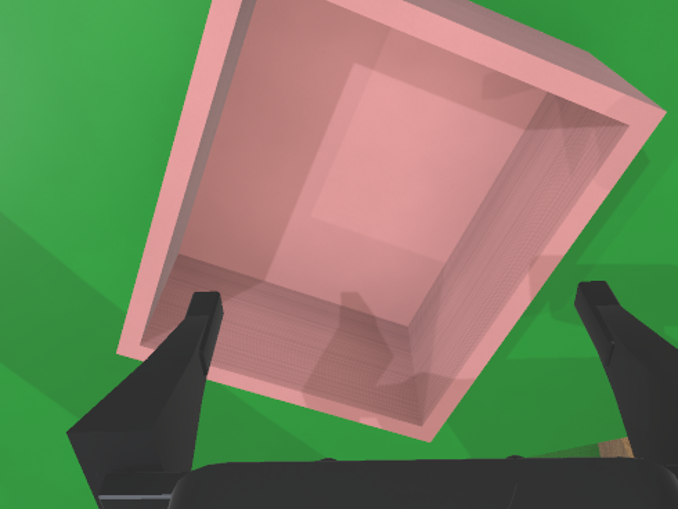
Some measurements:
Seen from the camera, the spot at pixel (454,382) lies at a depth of 232 mm.
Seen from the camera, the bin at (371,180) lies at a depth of 253 mm.
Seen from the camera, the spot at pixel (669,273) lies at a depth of 283 mm.
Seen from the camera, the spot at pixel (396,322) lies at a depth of 296 mm.
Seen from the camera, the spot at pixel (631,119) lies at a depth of 173 mm.
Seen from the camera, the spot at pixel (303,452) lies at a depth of 355 mm.
